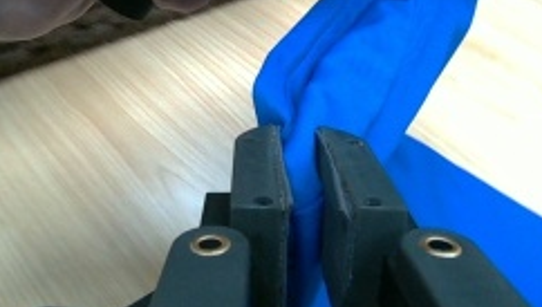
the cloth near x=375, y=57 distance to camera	129 millimetres
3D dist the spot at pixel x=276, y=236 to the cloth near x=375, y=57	70 millimetres
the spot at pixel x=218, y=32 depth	343 millimetres
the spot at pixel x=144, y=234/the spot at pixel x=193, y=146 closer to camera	The spot at pixel x=144, y=234
